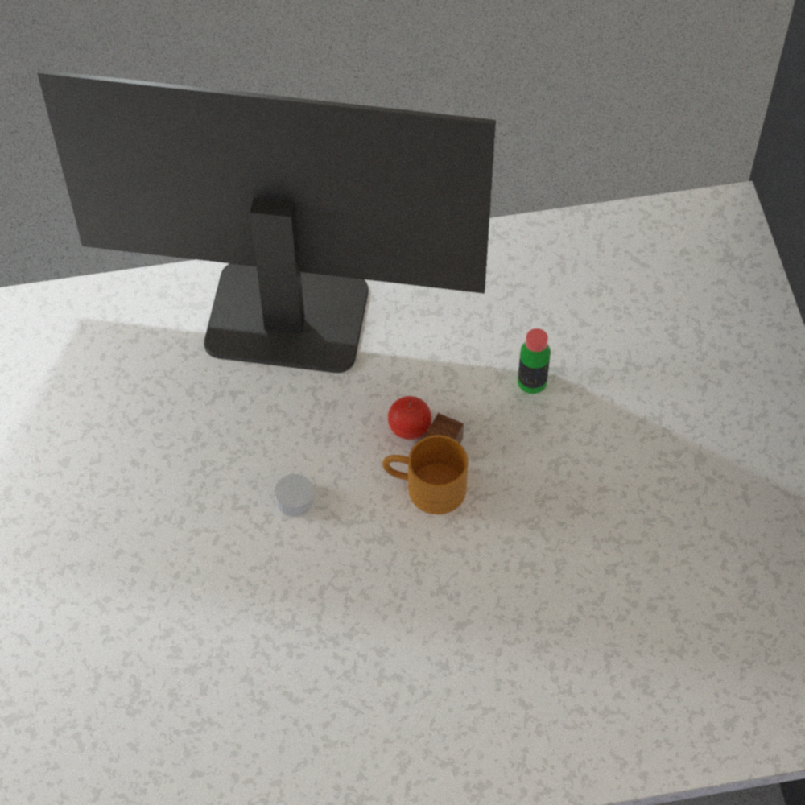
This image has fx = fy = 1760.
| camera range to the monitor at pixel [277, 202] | 2.31 meters |
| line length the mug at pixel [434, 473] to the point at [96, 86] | 0.69 meters |
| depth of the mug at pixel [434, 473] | 2.41 meters |
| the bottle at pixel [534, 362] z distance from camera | 2.41 meters |
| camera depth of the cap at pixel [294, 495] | 2.37 meters |
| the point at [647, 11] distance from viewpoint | 4.01 meters |
